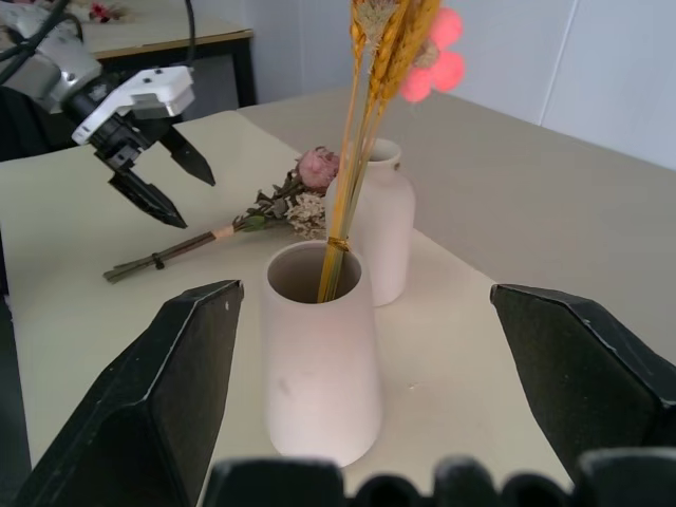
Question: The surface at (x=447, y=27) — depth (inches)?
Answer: The surface at (x=447, y=27) has a depth from the camera of 8.4 in.

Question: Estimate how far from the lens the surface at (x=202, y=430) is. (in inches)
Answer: The surface at (x=202, y=430) is at a depth of 2.9 in.

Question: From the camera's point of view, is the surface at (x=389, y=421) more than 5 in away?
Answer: Yes.

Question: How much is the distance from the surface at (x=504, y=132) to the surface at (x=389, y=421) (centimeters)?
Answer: The 3D distance between the surface at (x=504, y=132) and the surface at (x=389, y=421) comes to 58.9 cm.

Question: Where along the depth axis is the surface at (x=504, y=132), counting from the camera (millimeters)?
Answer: The z-distance from the camera to the surface at (x=504, y=132) is 712 mm.

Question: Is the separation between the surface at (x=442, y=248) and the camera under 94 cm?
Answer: Yes.

